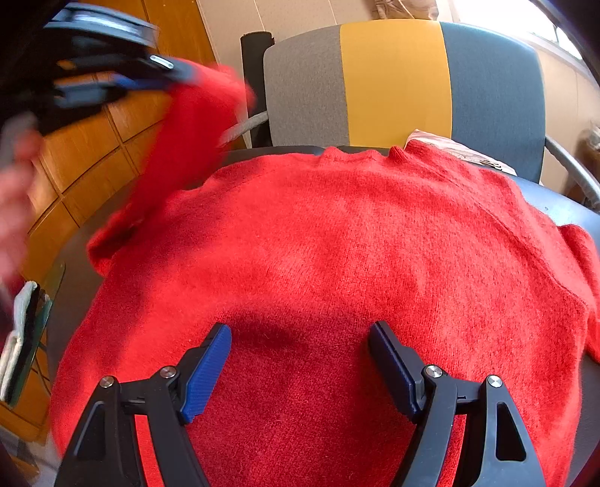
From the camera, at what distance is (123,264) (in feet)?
0.608

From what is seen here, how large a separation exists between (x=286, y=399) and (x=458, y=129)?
2.694 ft

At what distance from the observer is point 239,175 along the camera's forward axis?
268 millimetres

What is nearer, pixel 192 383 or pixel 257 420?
pixel 192 383

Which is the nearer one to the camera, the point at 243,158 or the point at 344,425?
the point at 344,425

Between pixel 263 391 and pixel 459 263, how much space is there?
13.9 cm

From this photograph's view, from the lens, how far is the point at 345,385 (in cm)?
9.6

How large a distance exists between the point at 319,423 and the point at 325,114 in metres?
0.901

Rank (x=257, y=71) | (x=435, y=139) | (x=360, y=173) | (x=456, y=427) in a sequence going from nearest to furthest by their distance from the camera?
(x=456, y=427) < (x=360, y=173) < (x=435, y=139) < (x=257, y=71)

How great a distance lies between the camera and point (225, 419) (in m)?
0.089

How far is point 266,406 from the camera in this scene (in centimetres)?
9.3

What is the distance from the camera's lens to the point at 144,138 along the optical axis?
2.711 feet

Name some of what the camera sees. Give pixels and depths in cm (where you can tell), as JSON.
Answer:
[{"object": "red sweater", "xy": [338, 262], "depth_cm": 14.2}, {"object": "striped chair", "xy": [398, 82], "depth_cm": 53.1}, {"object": "bench", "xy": [563, 210]}]

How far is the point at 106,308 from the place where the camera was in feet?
0.490

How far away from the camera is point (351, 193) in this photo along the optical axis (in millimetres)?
193

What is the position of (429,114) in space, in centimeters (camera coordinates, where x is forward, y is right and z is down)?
(54.4, 41.8, -47.0)

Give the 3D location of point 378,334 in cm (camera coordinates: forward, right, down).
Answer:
(9.7, 3.6, 3.4)

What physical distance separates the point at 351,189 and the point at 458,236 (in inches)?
4.03
